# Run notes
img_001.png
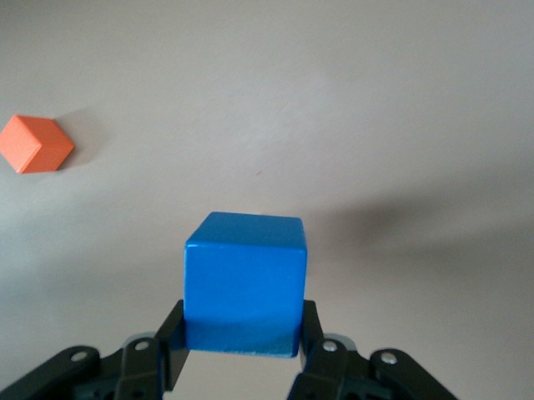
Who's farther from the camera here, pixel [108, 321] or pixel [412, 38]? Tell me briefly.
Farther: pixel [108, 321]

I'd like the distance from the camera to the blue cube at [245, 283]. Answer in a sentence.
It's roughly 13.7 centimeters from the lens.

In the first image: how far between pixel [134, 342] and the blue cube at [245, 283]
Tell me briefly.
Estimated: 4.7 centimeters.

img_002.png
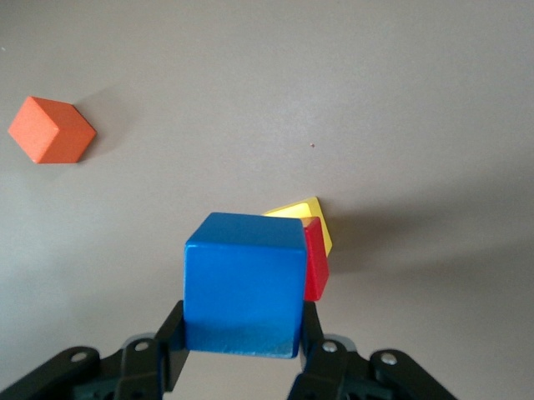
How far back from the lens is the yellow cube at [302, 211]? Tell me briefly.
Close to 26.2 centimeters.

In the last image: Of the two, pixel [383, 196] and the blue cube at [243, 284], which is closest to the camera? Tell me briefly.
Going with the blue cube at [243, 284].

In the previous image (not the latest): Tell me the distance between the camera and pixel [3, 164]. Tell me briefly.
About 44.6 centimeters.

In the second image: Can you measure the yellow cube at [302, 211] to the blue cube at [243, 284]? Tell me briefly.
~13.4 centimeters

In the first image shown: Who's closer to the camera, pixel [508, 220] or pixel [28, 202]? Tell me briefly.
Going with pixel [508, 220].

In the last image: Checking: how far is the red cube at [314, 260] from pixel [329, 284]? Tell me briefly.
Around 11.8 centimeters, point to point.

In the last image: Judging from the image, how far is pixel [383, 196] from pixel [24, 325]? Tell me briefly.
roughly 49.8 centimeters

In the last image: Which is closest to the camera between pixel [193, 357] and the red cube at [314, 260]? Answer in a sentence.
Pretty sure it's the red cube at [314, 260].

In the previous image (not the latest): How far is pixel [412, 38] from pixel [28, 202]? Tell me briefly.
Estimated: 51.5 centimeters.

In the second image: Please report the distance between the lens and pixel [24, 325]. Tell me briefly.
44.1 centimeters, roughly.

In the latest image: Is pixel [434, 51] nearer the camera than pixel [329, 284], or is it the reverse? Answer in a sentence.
Pretty sure it's pixel [434, 51].

